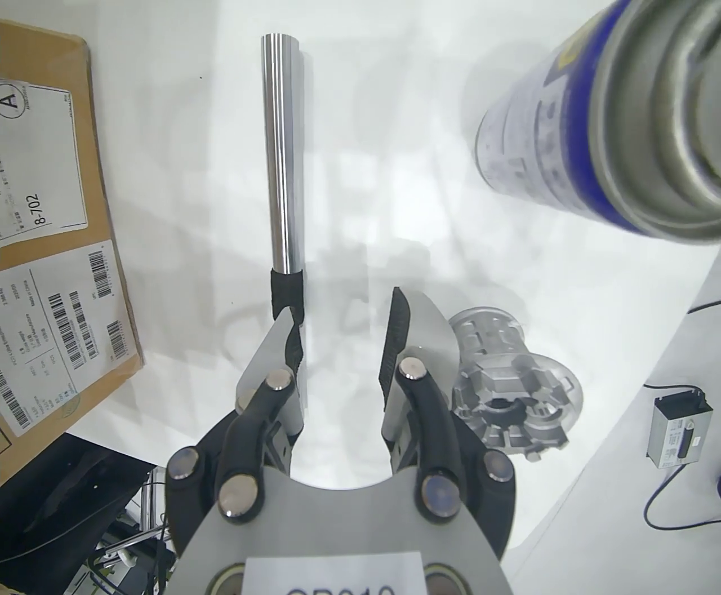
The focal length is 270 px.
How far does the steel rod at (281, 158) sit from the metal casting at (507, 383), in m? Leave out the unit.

0.139

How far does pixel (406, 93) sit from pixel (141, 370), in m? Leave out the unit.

0.296

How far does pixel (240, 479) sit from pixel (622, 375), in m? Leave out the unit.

0.199

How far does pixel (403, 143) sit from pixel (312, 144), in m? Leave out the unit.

0.044

